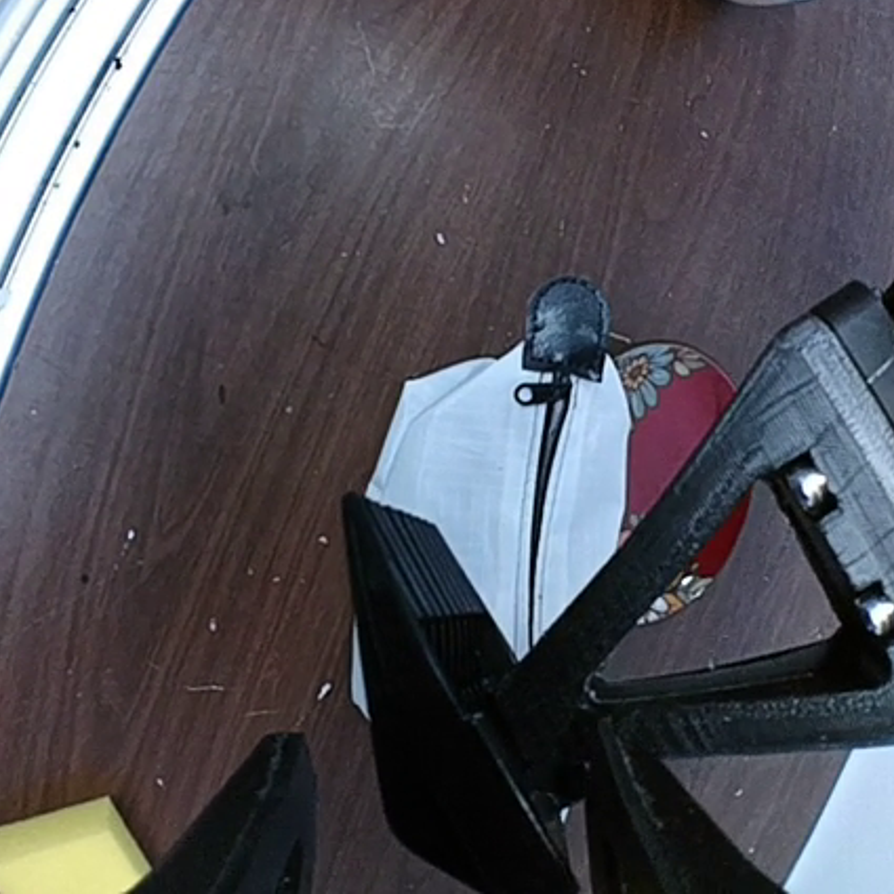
Operator: How far should you strafe to line up with the white zip pouch at 463,451? I need it in mm.
Robot: right: 6 millimetres
Operator: In the approach direction, what's the distance between the fingertips and the yellow sponge at 76,850?
(a) 40 millimetres
(b) 75 millimetres
(c) 11 millimetres
(d) 21 millimetres
Robot: (b) 75 millimetres
Operator: Could you tell me the side and height adjustment to line the gripper up with the yellow sponge at 76,850?
(a) left: 163 millimetres, down: 199 millimetres
(b) right: 163 millimetres, down: 199 millimetres
(c) left: 163 millimetres, up: 199 millimetres
(d) right: 163 millimetres, up: 199 millimetres
Robot: (a) left: 163 millimetres, down: 199 millimetres
Operator: What distance along the pointing axis separates the jaws from the red flowered plate at 678,390?
(a) 289 millimetres
(b) 206 millimetres
Robot: (a) 289 millimetres
Operator: What distance separates the white zip pouch at 463,451 from the camera?
(a) 433 millimetres
(b) 154 millimetres
(c) 92 millimetres
(d) 259 millimetres
Robot: (d) 259 millimetres
Operator: In this picture, the red flowered plate at 678,390 is left of the gripper or right?
(a) right
(b) left
Robot: (a) right
